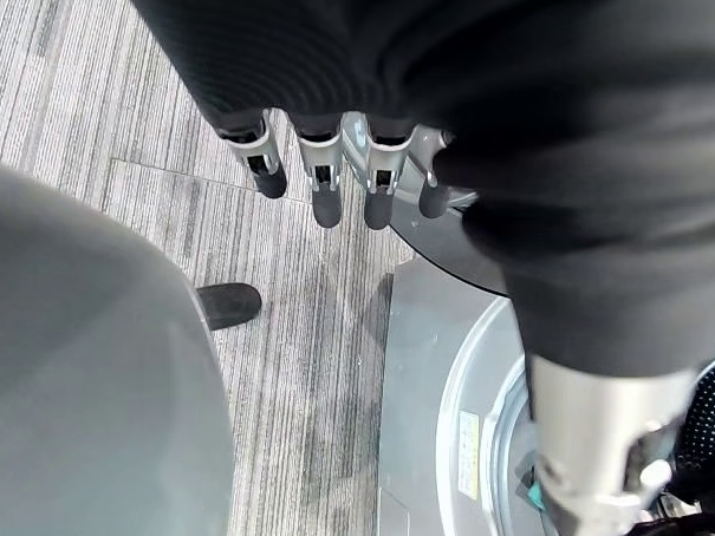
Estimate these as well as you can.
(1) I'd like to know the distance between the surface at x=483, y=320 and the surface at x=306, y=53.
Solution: Approximately 0.379 m.
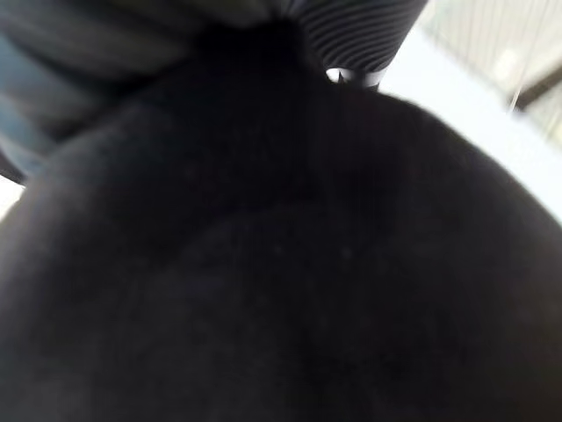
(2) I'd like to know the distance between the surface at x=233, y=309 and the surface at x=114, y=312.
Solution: Approximately 0.027 m.
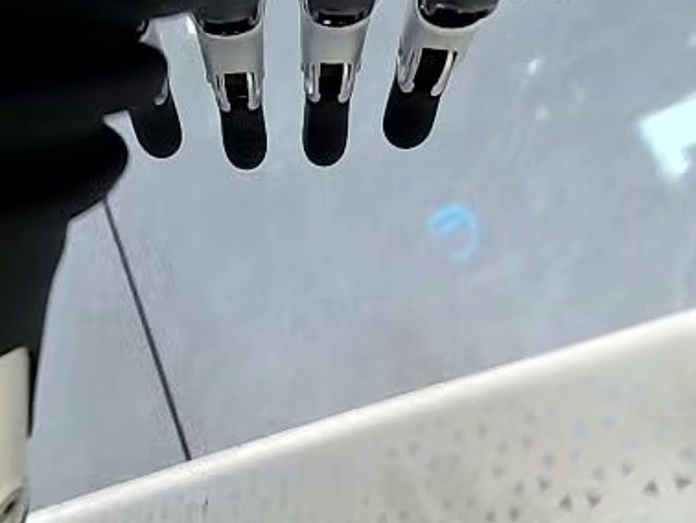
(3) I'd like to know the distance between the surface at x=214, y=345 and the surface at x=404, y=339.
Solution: Approximately 0.208 m.
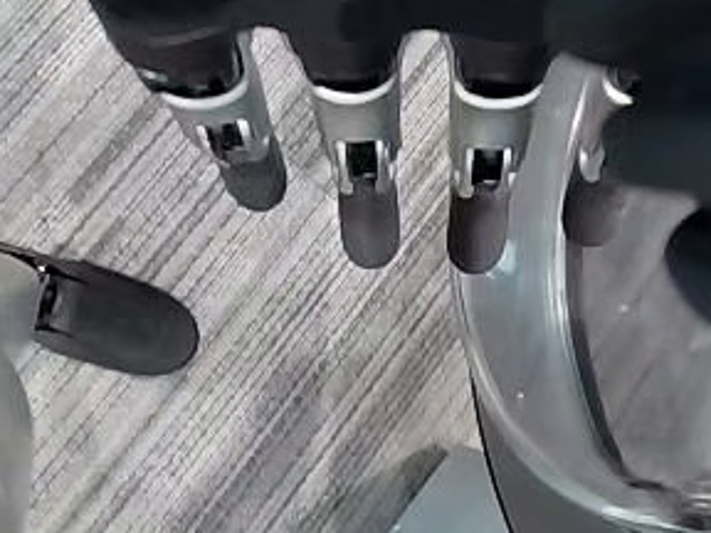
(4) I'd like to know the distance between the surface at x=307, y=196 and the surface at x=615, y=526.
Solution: Approximately 0.354 m.
